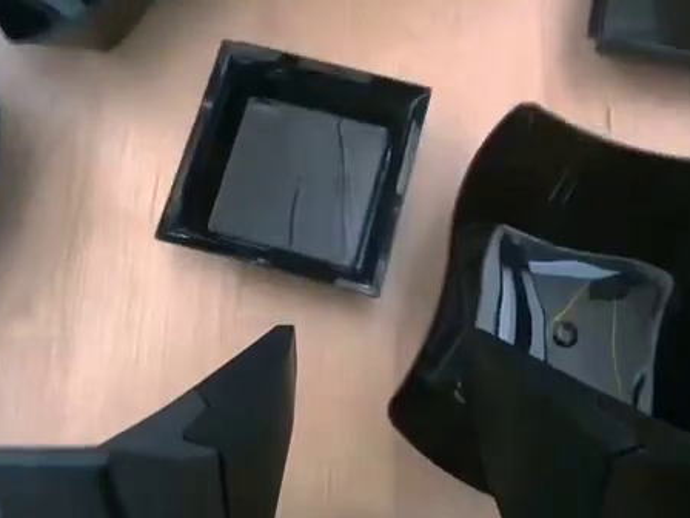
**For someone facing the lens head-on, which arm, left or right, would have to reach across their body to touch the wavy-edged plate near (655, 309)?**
Right

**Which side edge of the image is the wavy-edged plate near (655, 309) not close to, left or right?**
Left

